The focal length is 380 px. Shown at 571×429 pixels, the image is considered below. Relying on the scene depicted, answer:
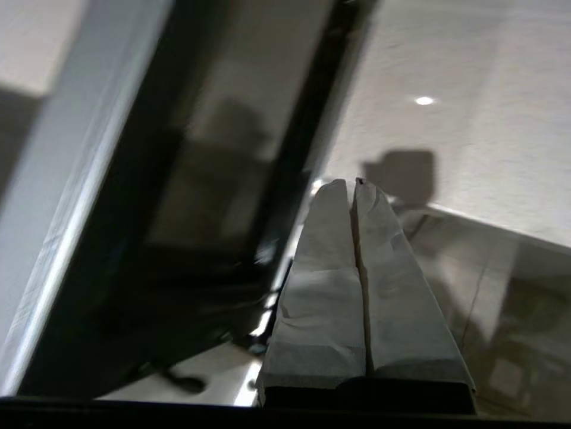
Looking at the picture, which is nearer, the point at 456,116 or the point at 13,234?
the point at 13,234

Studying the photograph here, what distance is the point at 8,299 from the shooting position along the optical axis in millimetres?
128

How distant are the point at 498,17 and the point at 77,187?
42.5cm

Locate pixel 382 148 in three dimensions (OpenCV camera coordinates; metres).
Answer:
(0.100, -0.068, 0.390)

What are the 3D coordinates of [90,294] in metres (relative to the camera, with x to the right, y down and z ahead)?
(-0.070, 0.029, 0.141)

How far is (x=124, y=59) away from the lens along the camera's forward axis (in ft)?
0.441

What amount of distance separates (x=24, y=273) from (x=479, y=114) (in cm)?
38.6

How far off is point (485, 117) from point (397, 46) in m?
0.118

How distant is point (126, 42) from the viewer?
0.443 feet

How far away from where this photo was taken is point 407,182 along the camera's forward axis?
37.9 cm

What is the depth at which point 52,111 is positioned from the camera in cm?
13.6

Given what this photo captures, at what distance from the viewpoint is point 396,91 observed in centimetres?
39.4

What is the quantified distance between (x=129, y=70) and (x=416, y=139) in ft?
1.020

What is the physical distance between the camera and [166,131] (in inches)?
6.23

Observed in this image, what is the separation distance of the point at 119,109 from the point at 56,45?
484 millimetres

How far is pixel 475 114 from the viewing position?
371 millimetres

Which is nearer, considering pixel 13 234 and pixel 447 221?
pixel 13 234

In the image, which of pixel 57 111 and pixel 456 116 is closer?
pixel 57 111

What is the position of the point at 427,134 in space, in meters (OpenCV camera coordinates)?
(0.143, -0.081, 0.380)

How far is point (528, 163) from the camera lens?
35.2 centimetres

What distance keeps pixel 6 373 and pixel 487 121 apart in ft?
1.317
